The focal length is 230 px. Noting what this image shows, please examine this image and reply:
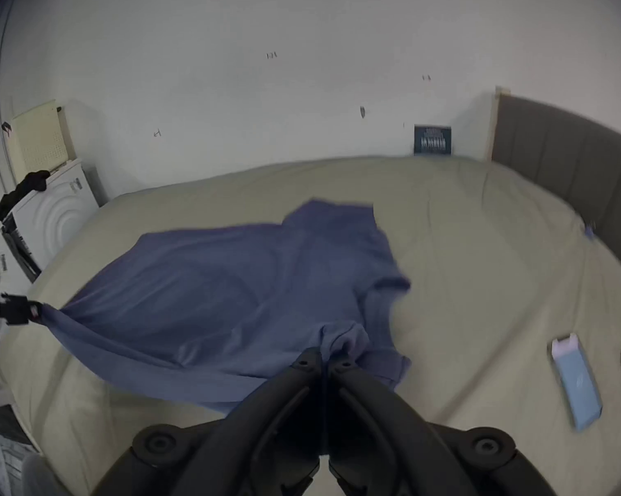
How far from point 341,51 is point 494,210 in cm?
77.5

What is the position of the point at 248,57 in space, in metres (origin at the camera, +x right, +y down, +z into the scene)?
(-0.261, -0.752, 0.705)

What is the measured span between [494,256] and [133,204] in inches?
50.58

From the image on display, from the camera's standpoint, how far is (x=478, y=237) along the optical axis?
1.225ft

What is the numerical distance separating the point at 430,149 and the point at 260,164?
75.7 centimetres

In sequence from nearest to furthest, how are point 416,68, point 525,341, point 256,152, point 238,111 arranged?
1. point 525,341
2. point 416,68
3. point 238,111
4. point 256,152

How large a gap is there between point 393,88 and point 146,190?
1.248m

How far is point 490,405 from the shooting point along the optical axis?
0.541 feet

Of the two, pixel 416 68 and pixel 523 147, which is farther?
pixel 416 68

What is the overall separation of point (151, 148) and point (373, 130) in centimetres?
108.6

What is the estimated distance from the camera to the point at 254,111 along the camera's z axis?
848mm

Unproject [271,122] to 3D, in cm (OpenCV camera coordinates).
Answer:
(-16.9, -52.2, 87.4)

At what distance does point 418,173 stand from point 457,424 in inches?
26.83

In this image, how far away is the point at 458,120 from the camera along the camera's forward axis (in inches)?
30.32

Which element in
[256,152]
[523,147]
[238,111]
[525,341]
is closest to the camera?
[525,341]

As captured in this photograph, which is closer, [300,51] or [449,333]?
[449,333]

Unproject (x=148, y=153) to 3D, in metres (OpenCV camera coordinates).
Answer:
(-0.854, -0.490, 0.974)

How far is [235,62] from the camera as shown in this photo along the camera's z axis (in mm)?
716

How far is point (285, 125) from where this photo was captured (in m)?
0.880

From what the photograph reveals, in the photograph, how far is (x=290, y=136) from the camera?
35.75 inches

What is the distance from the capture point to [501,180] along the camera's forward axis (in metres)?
0.553

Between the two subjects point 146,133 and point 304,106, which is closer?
point 304,106

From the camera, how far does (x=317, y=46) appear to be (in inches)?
26.32
